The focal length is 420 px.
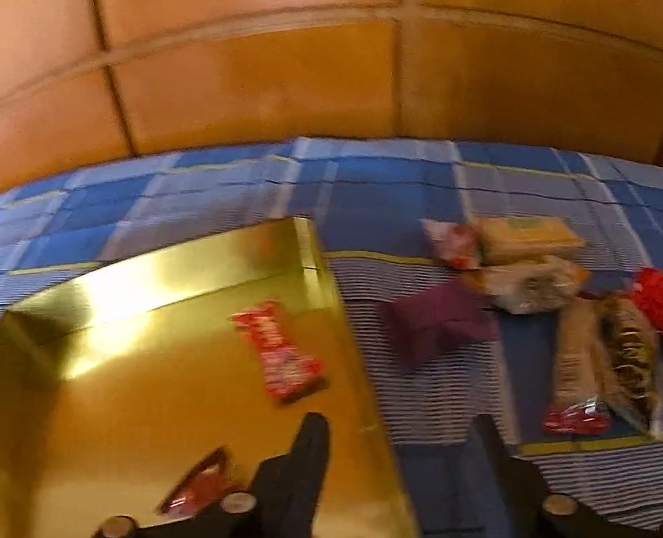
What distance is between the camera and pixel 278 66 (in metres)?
0.461

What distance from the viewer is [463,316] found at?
0.795 ft

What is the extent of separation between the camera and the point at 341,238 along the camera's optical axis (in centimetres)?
34.6

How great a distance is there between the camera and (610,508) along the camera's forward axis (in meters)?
0.163

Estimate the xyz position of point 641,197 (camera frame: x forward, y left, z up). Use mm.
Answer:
(381, -354, 96)

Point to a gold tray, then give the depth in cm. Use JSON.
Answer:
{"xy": [81, 417], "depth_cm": 24.7}

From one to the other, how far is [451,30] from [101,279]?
43.3 cm

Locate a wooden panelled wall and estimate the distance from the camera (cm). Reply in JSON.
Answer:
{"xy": [400, 12], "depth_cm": 40.5}

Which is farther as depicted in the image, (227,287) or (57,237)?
(57,237)

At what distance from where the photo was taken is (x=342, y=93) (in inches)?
18.90

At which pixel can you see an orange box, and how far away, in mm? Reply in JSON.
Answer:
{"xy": [528, 239], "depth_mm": 306}

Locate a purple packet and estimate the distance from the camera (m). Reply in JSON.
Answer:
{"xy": [436, 323], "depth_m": 0.239}

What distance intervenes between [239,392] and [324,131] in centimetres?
37.0

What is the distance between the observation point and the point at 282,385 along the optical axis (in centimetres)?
23.8

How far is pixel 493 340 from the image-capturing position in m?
0.262

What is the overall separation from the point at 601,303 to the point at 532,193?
0.575 ft

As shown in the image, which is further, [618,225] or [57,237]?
[57,237]

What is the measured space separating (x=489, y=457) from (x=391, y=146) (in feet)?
1.374

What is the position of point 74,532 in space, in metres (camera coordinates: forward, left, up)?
(0.186, 0.172, -0.155)

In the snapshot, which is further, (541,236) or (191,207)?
(191,207)

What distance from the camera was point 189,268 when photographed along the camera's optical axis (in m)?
0.295
